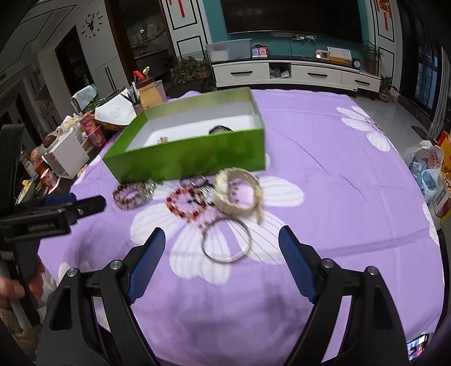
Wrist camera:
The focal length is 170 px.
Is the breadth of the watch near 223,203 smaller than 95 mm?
Yep.
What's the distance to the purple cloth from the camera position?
222 mm.
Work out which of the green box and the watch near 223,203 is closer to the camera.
The watch.
